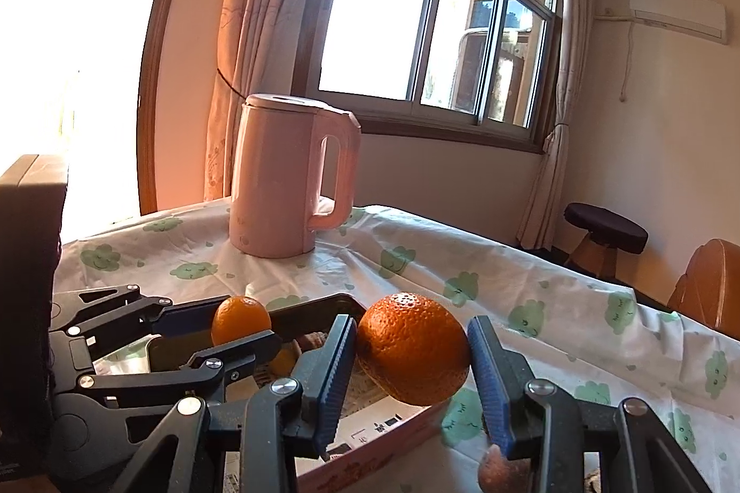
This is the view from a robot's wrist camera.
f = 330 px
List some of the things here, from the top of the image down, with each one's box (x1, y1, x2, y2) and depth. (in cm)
pink electric kettle: [229, 94, 360, 258], 38.8 cm
black stool: [564, 203, 648, 281], 170.9 cm

